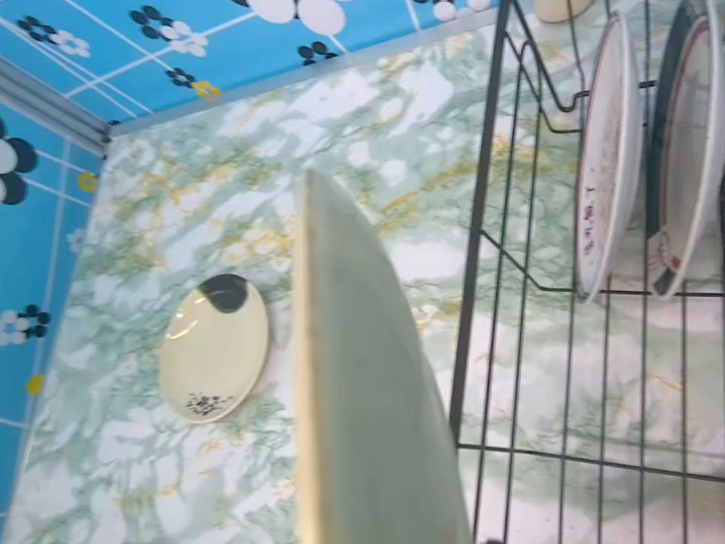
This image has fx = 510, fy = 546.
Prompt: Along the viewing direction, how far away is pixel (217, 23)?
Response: About 63.3 centimetres.

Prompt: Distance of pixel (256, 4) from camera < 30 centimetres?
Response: No.

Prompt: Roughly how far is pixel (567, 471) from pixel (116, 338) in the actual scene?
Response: About 52.1 centimetres.

